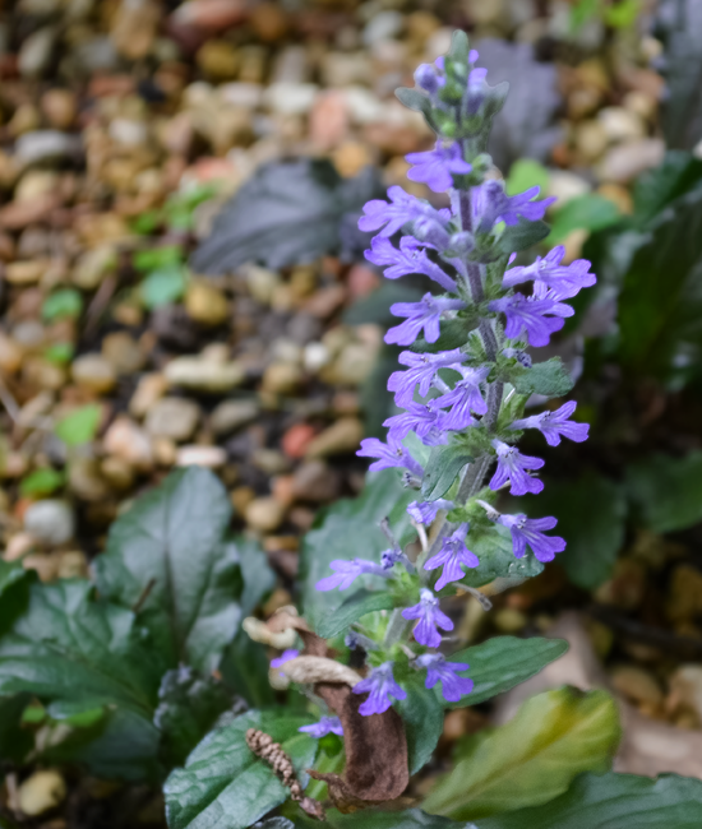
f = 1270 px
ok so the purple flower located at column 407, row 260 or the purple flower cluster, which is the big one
purple flower cluster
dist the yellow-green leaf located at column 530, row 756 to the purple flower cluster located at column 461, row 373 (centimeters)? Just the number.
9.2
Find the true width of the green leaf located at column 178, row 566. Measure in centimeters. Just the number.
2.9
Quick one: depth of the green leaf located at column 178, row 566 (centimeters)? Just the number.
27.1
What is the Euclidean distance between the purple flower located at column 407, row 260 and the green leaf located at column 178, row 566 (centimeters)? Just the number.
10.1
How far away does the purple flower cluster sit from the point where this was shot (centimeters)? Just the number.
19.9
